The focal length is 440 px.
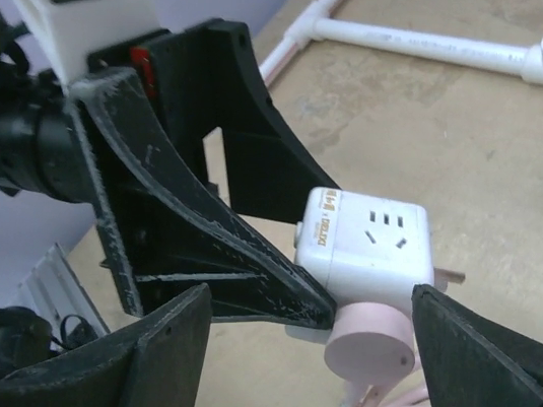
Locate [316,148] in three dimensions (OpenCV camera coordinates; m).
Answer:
(0.052, -0.063, 0.505)

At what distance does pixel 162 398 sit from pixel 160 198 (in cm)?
7.0

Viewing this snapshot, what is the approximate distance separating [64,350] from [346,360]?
0.444 m

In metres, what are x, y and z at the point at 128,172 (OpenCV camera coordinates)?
(-0.048, -0.011, 0.154)

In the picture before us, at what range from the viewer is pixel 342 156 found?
47.3 cm

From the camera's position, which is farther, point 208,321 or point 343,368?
point 343,368

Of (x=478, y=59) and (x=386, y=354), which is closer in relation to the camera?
(x=386, y=354)

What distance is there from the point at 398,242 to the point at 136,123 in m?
0.111

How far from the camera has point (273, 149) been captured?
8.66 inches

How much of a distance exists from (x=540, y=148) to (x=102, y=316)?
1.681ft

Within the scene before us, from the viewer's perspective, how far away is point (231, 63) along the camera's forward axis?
0.205 metres

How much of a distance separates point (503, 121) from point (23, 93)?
14.47 inches

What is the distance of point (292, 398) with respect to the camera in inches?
14.12

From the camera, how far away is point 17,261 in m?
0.685

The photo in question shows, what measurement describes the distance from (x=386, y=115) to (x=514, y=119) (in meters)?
0.133

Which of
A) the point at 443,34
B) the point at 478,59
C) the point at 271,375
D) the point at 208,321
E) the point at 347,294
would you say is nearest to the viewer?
the point at 208,321

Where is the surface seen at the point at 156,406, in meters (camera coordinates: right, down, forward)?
(-0.025, 0.044, 0.098)

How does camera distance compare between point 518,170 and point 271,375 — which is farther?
point 271,375

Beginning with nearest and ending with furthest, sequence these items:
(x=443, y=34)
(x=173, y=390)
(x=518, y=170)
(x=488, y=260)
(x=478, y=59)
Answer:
1. (x=173, y=390)
2. (x=488, y=260)
3. (x=518, y=170)
4. (x=478, y=59)
5. (x=443, y=34)

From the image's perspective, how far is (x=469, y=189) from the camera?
368mm

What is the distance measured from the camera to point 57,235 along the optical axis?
70.3cm

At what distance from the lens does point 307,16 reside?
2.001 feet

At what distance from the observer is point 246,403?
380 mm
